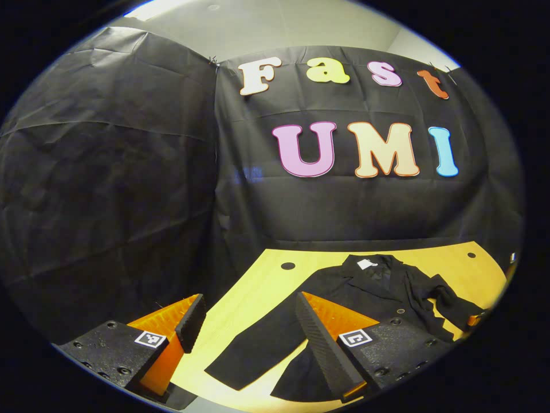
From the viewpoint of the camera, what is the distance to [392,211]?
27.53 inches

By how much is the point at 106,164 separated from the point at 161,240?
0.32 m

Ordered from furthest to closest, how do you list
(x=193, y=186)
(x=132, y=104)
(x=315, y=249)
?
1. (x=315, y=249)
2. (x=193, y=186)
3. (x=132, y=104)

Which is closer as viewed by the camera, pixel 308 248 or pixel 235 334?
pixel 235 334

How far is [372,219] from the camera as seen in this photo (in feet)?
2.42

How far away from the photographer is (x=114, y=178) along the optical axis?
1.092ft

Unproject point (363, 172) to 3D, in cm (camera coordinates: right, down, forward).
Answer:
(39.8, -17.0, 73.0)

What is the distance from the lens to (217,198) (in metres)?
0.91

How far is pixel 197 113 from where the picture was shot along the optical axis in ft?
2.41

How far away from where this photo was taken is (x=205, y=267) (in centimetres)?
72.4

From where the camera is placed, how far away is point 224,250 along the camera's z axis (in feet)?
2.97

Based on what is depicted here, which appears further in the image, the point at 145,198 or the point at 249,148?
the point at 249,148

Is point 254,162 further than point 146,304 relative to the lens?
Yes

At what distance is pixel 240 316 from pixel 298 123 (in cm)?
90.1

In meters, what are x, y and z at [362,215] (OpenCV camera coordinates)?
(0.396, 0.044, 0.753)

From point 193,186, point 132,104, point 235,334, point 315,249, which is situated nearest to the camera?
point 235,334

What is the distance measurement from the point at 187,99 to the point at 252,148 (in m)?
0.45

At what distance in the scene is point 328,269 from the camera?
1.727 feet

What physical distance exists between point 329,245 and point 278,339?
595 mm

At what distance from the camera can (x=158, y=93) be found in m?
0.46

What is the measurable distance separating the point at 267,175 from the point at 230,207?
0.898 ft

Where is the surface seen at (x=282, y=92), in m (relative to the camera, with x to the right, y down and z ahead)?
(0.061, -0.698, 0.799)

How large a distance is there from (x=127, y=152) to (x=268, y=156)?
0.64 meters
